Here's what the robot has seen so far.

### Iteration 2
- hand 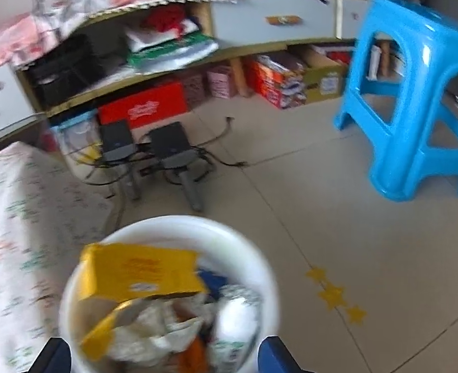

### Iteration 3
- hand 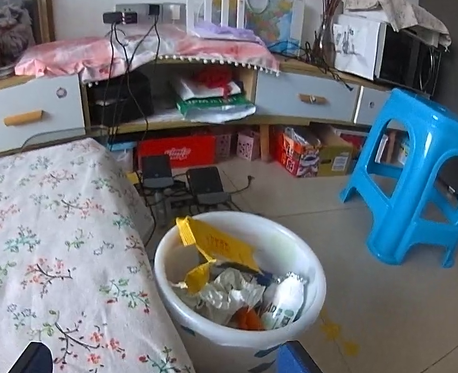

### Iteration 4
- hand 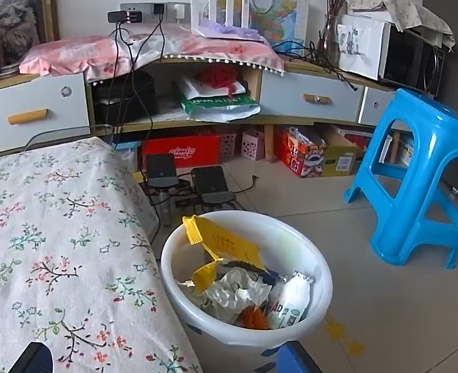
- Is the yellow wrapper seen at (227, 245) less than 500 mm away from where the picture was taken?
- Yep.
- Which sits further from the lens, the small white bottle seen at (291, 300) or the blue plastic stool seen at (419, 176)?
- The blue plastic stool.
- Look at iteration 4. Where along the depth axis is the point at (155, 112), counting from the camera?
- 983 mm.
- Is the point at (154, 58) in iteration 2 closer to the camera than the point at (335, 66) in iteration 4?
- Yep.
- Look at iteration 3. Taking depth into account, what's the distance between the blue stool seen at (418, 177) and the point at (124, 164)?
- 913 mm.
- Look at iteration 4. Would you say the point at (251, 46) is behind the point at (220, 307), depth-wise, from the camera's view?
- Yep.
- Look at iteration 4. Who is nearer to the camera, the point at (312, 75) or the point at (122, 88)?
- The point at (122, 88).
